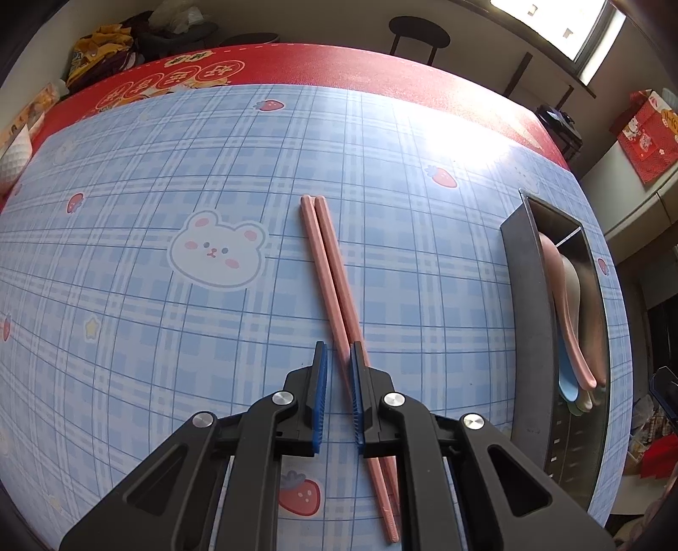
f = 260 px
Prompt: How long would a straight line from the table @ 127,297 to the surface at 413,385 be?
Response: 18.4 cm.

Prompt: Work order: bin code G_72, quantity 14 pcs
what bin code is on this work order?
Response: G_72

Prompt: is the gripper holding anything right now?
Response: It doesn't look like it's gripping anything; the jaws are open, with one over the chopsticks.

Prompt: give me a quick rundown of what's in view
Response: A table with a blue plaid, cartoon-patterned cover has a pair of pink chopsticks lying on it, with black gripper jaws in the foreground. On the right is a long grey metal holder with pastel spoon-like utensils in it. Behind the table there are dark stools, a window and some clutter.

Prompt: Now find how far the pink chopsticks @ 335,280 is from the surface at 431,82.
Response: 37.5 cm.

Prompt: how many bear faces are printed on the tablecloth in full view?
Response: There is one bear face.

